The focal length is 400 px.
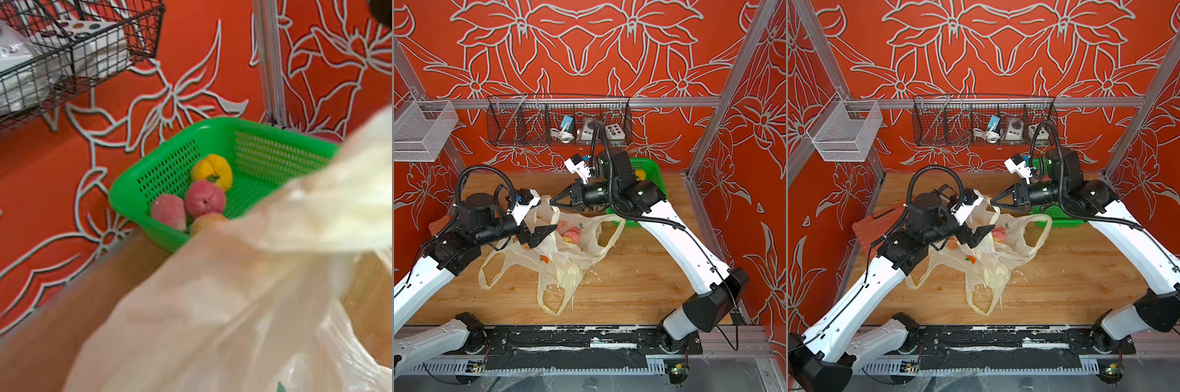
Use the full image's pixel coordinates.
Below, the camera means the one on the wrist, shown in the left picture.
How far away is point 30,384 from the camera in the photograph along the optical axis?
0.520 meters

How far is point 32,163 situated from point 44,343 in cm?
22.2

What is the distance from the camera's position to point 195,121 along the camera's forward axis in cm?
78.3

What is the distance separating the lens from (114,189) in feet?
2.048

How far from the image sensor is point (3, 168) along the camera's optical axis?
0.569 metres

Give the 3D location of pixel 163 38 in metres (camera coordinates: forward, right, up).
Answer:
(0.690, -0.041, 0.230)

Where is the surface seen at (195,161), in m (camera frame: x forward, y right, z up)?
(0.731, 0.008, 0.053)

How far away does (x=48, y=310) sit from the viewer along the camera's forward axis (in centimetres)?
60.8

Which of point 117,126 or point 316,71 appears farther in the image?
point 316,71

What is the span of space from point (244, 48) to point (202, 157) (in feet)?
0.801

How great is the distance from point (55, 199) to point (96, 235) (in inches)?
3.50

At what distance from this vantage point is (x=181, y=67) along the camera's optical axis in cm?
72.7

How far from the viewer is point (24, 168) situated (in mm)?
588

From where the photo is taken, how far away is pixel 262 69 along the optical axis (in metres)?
0.884

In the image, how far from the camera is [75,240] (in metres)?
0.662

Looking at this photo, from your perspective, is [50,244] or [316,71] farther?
[316,71]

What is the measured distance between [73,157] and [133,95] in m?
0.131

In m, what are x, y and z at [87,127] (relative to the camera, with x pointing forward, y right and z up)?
(0.636, -0.145, 0.088)

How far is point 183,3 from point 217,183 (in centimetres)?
27.5

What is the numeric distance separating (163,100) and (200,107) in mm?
86
